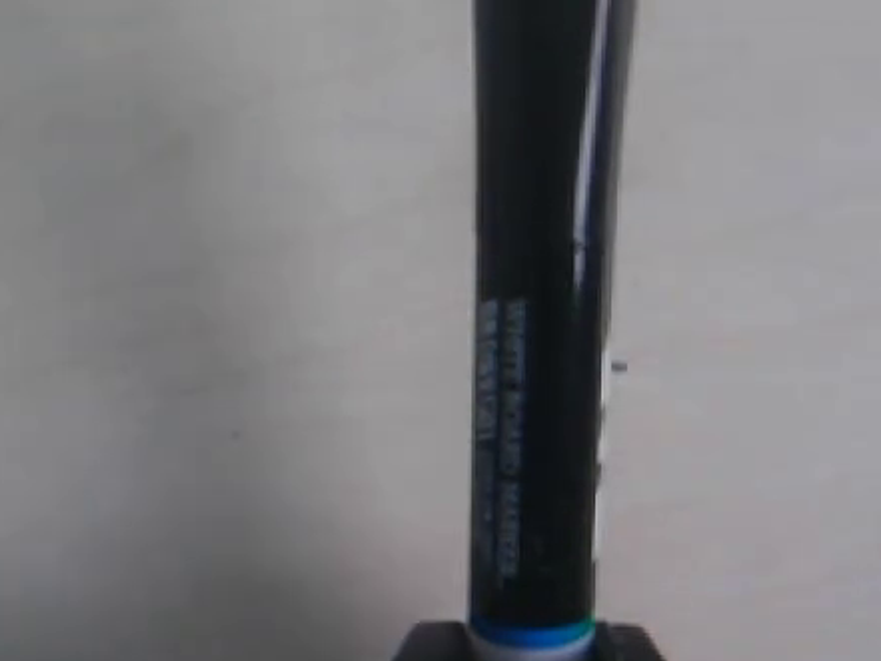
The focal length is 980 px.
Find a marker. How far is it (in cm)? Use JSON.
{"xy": [552, 58], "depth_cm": 9.2}
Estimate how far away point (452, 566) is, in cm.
14.7
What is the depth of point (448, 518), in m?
0.146
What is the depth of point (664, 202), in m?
0.144
